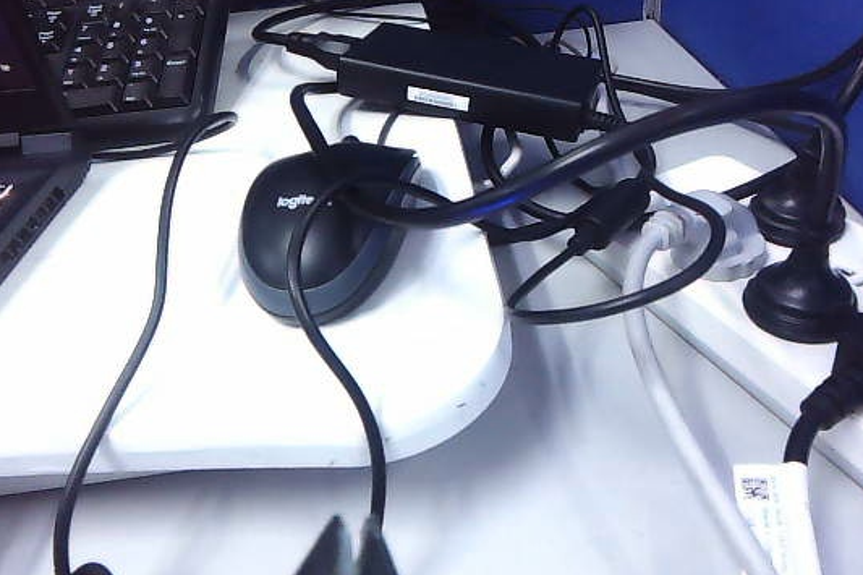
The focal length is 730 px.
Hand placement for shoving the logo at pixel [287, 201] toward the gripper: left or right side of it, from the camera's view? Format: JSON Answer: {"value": "left"}
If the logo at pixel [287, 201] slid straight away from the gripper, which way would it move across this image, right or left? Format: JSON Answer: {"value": "left"}
